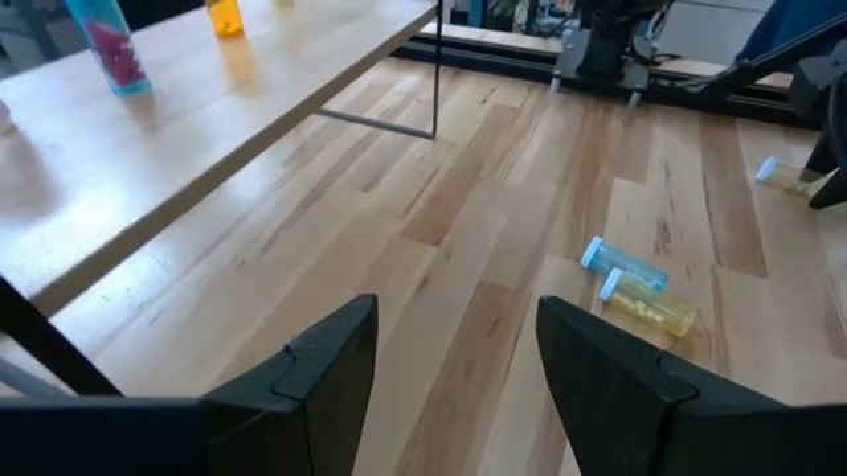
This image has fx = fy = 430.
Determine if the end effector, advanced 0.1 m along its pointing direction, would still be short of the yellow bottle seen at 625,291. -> yes
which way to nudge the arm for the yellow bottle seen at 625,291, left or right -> right
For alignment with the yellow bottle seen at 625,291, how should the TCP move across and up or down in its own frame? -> 0.139 m to the right; 0.090 m down
